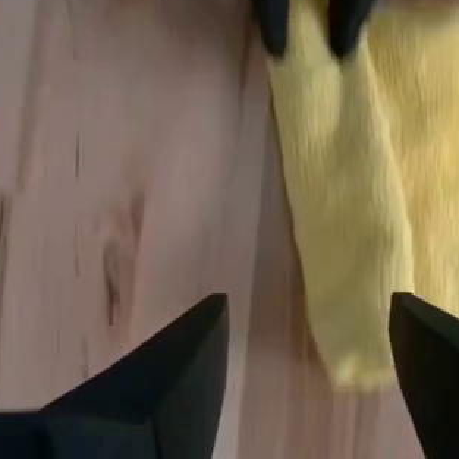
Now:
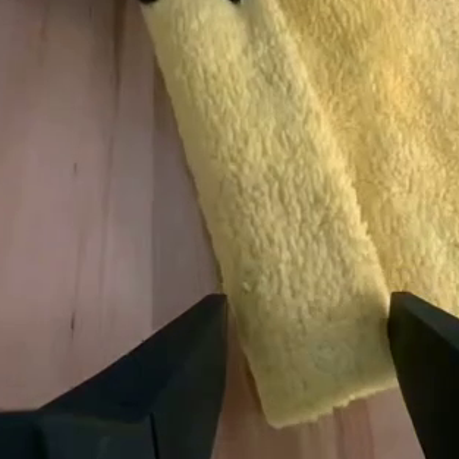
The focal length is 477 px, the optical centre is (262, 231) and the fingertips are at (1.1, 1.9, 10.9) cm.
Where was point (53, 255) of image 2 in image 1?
[188, 248]
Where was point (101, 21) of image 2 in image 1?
[232, 54]
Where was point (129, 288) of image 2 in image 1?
[237, 276]
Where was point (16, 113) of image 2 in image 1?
[166, 133]
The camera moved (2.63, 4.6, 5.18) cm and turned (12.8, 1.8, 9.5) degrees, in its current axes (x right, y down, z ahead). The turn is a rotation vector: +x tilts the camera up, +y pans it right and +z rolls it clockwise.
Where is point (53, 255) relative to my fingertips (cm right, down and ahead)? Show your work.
Same point in image 1: (188, 248)
Lens distortion: small
Without the rotation = (188, 248) rotated by (-12.8, -1.8, -9.5) degrees = (183, 371)
Disparity in x = 183 − 53 = 130 px
Pixels from centre = 183 − 262 = -79 px
Depth = (focal length × move right − pixels from centre × move ahead) ÷ disparity = (477 × 2.63 − (-79) × 5.18) ÷ 130 = (1254.51 − (-409.22)) ÷ 130 = 1663.73 ÷ 130 = 12.8 cm
Right of the camera = (x − centre x) × depth ÷ focal length = (53 − 262) × 12.8 ÷ 477 = -5.6 cm
Down from the camera = (y − centre y) × depth ÷ focal length = (255 − 231) × 12.8 ÷ 477 = 0.6 cm
From the fingertips = (right, down, depth) − fingertips = (-5.6, 0.6, 12.8) − (1.1, 1.9, 10.9) = (-6.7, -1.3, 1.9) cm
If I closed now, would that point be between the fingertips? no
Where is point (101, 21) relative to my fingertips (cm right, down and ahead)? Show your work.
Same point in image 1: (232, 54)
Lens distortion: small
Without the rotation = (232, 54) rotated by (-12.8, -1.8, -9.5) degrees = (200, 175)
Disparity in y = 175 − 21 = 154 px
Pixels from centre = 175 − 231 = -56 px
Depth = (focal length × move down − pixels from centre × move ahead) ÷ disparity = (477 × 4.6 − (-56) × 5.18) ÷ 154 = (2194.2 − (-290.08)) ÷ 154 = 2484.28 ÷ 154 = 16.1 cm
Right of the camera = (x − centre x) × depth ÷ focal length = (101 − 262) × 16.1 ÷ 477 = -5.4 cm
Down from the camera = (y − centre y) × depth ÷ focal length = (21 − 231) × 16.1 ÷ 477 = -7.1 cm
From the fingertips = (right, down, depth) − fingertips = (-5.4, -7.1, 16.1) − (1.1, 1.9, 10.9) = (-6.5, -9.0, 5.2) cm
If I closed now, would that point be between the fingertips? no
